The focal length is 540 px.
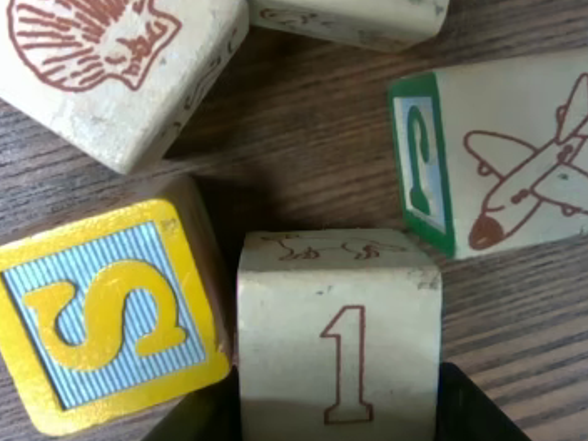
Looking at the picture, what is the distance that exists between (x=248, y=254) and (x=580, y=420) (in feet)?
0.303

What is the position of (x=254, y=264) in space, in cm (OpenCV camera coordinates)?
(-0.6, 0.7, 8.6)

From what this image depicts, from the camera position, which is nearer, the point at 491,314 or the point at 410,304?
the point at 410,304

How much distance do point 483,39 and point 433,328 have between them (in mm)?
60

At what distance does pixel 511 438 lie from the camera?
65 millimetres

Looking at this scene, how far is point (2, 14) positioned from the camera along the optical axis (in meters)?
0.072

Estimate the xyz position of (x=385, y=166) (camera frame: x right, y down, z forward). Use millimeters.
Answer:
(19, -11, 110)

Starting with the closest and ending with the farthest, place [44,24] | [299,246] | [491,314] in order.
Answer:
[44,24] < [299,246] < [491,314]

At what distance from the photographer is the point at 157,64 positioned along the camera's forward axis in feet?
0.244

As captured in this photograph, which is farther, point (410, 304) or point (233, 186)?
point (233, 186)

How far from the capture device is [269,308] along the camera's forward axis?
82 mm

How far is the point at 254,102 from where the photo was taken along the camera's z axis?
0.105 metres

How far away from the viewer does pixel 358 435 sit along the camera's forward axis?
0.281 ft

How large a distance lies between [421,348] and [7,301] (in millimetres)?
60

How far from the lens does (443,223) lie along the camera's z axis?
85 mm

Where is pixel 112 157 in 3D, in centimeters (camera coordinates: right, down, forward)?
(-2.5, -0.9, 7.6)

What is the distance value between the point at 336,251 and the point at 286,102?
3.2cm

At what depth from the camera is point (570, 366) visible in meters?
0.122

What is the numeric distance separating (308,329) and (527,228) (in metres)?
0.037

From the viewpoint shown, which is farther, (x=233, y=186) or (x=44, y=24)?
(x=233, y=186)

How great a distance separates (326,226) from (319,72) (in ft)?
0.101

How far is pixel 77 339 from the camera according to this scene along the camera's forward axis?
0.265ft

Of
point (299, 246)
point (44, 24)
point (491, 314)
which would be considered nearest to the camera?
point (44, 24)
